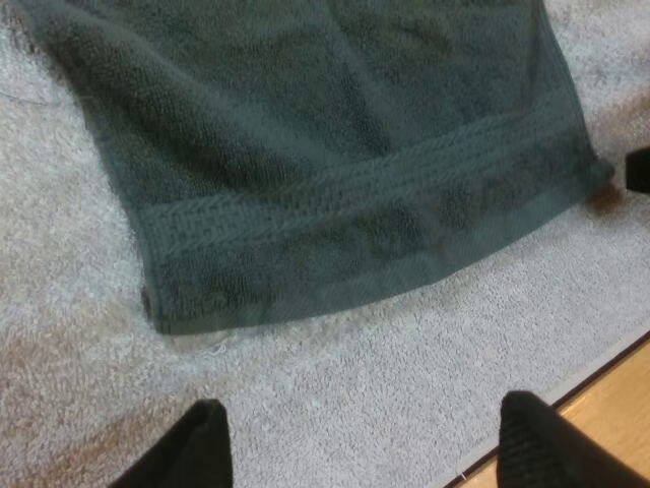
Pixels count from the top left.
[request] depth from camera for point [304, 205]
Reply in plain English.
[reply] In camera coordinates, point [304, 205] has a depth of 29.7 centimetres.
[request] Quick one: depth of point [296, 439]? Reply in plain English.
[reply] The distance from the camera to point [296, 439] is 28.3 centimetres.
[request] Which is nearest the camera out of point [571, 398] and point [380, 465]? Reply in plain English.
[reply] In the comparison between point [571, 398] and point [380, 465], the closer to the camera is point [380, 465].
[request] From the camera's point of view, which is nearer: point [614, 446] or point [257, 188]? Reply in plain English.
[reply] Of point [614, 446] and point [257, 188], the shallower in depth is point [257, 188].
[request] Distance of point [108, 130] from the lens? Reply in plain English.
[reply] The range from the camera to point [108, 130] is 26.8 centimetres.
